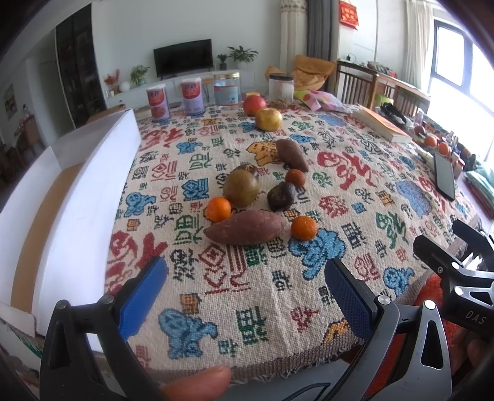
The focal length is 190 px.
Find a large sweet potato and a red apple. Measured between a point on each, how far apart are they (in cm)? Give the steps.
Large sweet potato: pixel (249, 227), depth ~ 20.5 cm
Red apple: pixel (254, 103), depth ~ 47.8 cm
Offset across the image ~ 30.6 cm
Depth offset = 47.8 - 20.5 = 27.3 cm
Straight-line distance = sqrt(offset across the image**2 + depth offset**2) = sqrt(30.6**2 + 27.3**2) = 41.0 cm
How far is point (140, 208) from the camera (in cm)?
27.3
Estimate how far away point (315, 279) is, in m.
0.189
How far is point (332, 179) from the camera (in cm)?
31.0
